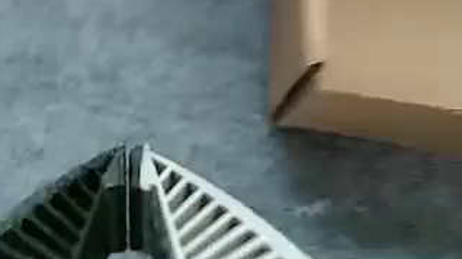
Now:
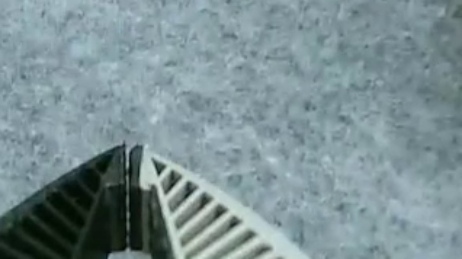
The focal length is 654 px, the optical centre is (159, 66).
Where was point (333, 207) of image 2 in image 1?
out of view
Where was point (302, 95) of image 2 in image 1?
hidden
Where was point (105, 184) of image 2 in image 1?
on the gripper
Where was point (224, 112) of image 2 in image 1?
hidden
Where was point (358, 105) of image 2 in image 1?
hidden
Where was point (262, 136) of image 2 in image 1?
hidden
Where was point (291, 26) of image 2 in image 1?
hidden
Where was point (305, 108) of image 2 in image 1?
hidden
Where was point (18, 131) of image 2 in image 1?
out of view
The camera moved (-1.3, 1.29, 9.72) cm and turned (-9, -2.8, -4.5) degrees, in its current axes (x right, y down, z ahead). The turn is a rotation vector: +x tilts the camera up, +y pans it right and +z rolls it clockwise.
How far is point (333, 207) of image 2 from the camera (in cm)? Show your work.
Same point in image 1: out of view, so can't triangulate
Depth: about 14.2 cm
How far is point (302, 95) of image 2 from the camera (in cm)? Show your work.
Same point in image 1: hidden, so can't triangulate
Depth: about 14.6 cm
